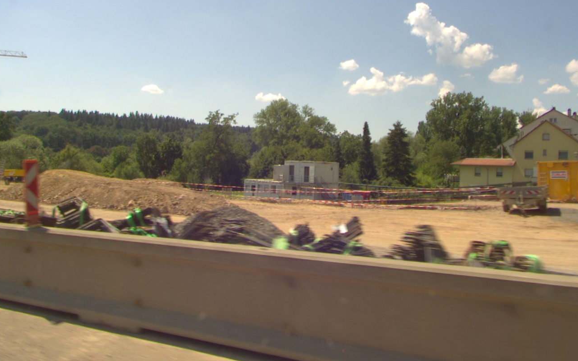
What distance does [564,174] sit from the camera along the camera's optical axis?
29400 millimetres

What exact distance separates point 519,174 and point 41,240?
78.6 metres

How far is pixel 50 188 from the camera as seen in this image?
2515 centimetres

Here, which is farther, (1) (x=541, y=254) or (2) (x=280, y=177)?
(2) (x=280, y=177)

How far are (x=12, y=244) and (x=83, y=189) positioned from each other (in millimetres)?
20813

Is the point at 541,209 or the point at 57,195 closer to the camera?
the point at 541,209

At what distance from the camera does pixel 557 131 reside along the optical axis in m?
69.2

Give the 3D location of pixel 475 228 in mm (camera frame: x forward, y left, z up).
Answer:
(16687, -6812, -1663)

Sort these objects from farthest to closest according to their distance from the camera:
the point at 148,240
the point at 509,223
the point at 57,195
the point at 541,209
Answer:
1. the point at 57,195
2. the point at 541,209
3. the point at 509,223
4. the point at 148,240

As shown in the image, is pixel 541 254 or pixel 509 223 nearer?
pixel 541 254

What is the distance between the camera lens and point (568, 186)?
29275mm

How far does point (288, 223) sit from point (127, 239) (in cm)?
954

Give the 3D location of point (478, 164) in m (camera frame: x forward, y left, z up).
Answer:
(75.38, -31.55, 2.61)

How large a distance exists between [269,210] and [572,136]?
79215 mm

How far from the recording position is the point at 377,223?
1797cm

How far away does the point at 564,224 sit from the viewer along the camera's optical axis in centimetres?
1721

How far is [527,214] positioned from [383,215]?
6115 millimetres

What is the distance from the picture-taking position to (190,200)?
21236 mm

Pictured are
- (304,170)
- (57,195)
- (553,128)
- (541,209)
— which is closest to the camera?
(541,209)

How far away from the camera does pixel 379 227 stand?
55.5ft

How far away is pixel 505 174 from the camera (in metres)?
73.7

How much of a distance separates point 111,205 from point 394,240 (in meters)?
14.1

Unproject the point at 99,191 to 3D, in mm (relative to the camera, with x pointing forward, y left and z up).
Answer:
(22964, 10097, -559)
